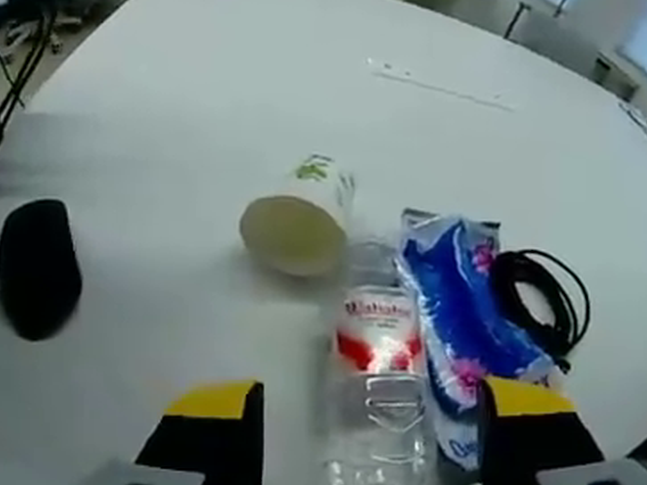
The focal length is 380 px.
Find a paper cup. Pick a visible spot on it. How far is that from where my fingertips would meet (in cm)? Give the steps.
Where the fingertips would meet: pixel (363, 365), depth ≈ 12.4 cm
Paper cup: pixel (294, 230), depth ≈ 23.4 cm
Forward = object depth - fingertip depth = 23.4 - 12.4 = 11.0 cm
Right of the fingertips ≈ -4.5 cm
Down from the fingertips ≈ -4.3 cm
Distance = √(forward² + right² + down²) = √(11.0² + (-4.5)² + (-4.3)²) = 12.6 cm
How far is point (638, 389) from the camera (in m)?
0.291
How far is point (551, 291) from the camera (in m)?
0.331
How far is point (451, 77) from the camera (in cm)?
65.4
